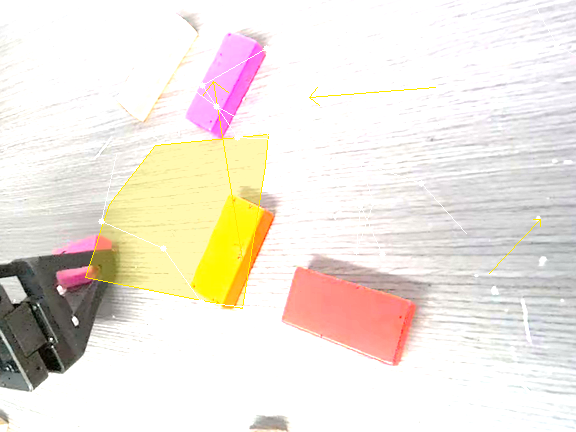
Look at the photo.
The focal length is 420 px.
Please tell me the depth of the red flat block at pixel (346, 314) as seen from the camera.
Close to 20.7 centimeters.
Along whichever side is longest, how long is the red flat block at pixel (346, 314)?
Around 6.2 centimeters long.
